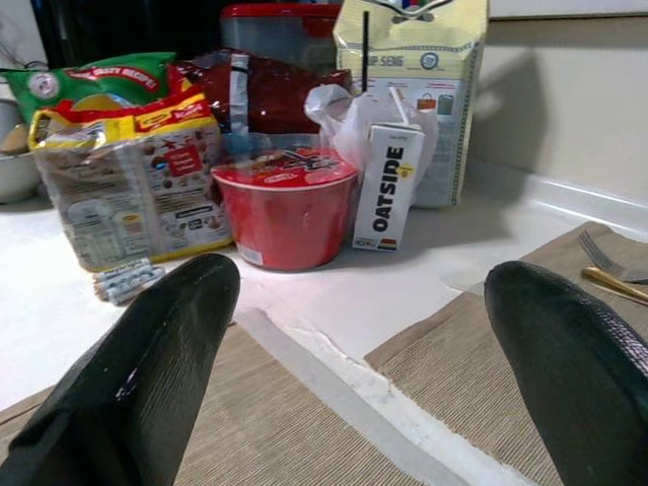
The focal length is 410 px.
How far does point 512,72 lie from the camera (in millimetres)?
491

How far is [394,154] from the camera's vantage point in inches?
13.78

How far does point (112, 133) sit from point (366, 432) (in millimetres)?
295

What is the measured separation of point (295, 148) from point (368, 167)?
9.5 cm

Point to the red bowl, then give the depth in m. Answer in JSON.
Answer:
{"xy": [285, 208], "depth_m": 0.332}

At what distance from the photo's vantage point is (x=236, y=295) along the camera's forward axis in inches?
4.04

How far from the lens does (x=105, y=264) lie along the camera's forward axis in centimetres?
36.1

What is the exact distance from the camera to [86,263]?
0.356 m

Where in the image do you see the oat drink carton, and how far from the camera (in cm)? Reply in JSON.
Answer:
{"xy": [390, 183], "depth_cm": 36.2}

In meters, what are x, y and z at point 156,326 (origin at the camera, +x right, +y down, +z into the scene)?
(-0.027, 0.014, 0.067)

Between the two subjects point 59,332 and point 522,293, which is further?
point 59,332

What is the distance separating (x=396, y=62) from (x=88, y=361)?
1.402ft

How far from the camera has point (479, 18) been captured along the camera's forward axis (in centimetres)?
40.1

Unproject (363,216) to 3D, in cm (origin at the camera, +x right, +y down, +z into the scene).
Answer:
(3.7, -2.5, 38.1)

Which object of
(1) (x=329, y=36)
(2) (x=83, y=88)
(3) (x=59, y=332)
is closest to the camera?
(3) (x=59, y=332)

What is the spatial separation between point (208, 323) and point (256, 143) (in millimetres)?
364

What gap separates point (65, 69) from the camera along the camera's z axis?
388mm

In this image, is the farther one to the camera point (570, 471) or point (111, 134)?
point (111, 134)

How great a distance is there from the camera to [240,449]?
20.7 cm
